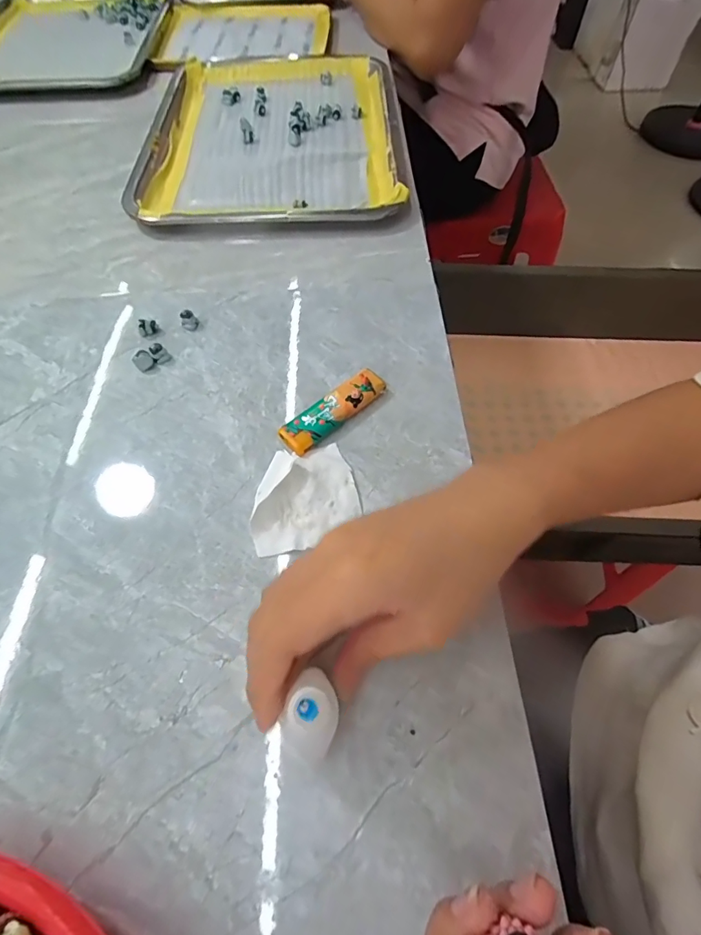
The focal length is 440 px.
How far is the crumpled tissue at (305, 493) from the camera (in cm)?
25.7
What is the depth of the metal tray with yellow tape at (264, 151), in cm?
47.2
